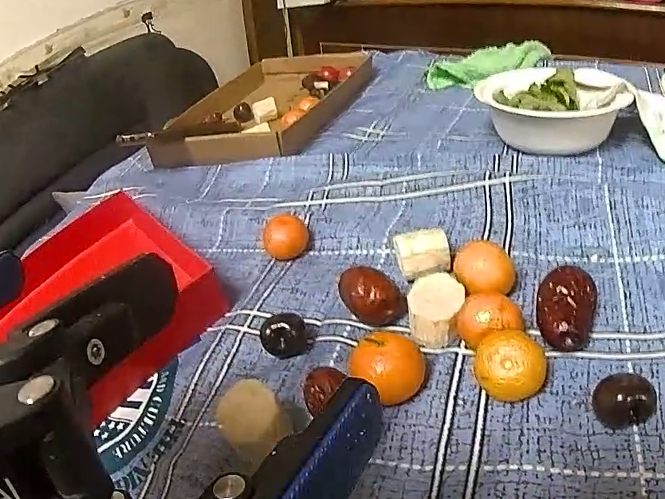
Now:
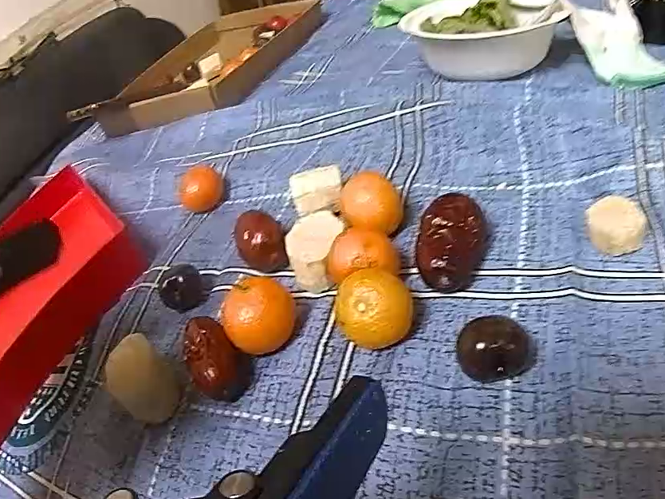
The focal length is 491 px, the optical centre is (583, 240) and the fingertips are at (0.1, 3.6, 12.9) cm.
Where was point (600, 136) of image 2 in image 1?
out of view
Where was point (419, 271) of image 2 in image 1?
[542, 332]
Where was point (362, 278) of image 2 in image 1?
[506, 338]
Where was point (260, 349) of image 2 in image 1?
[394, 400]
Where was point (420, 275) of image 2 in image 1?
[542, 336]
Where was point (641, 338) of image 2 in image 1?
out of view
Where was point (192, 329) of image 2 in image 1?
[320, 379]
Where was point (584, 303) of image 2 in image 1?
out of view
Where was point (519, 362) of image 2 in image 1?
[649, 411]
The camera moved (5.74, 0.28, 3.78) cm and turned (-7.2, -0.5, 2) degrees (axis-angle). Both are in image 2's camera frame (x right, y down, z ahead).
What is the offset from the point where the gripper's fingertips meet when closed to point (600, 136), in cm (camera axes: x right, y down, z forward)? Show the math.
Match in image 1: out of view, so can't triangulate
Depth by eye ≈ 27.3 cm
Right of the camera = (x − centre x) × depth ÷ focal length = (600 − 583) × 27.3 ÷ 491 = 0.9 cm
Down from the camera = (y − centre y) × depth ÷ focal length = (136 − 240) × 27.3 ÷ 491 = -5.8 cm
From the fingertips = (right, down, depth) − fingertips = (0.9, -5.8, 27.3) − (0.1, 3.6, 12.9) = (0.8, -9.4, 14.4) cm
Between the fingers? no
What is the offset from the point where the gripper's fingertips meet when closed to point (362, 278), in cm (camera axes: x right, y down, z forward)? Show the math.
Match in image 1: (506, 338)
Lens distortion: too large to triangulate
Depth by eye ≈ 18.4 cm
Right of the camera ≈ -9.0 cm
Down from the camera ≈ 1.5 cm
From the fingertips = (right, down, depth) − fingertips = (-9.0, 1.5, 18.4) − (0.1, 3.6, 12.9) = (-9.1, -2.1, 5.5) cm
Between the fingers? no
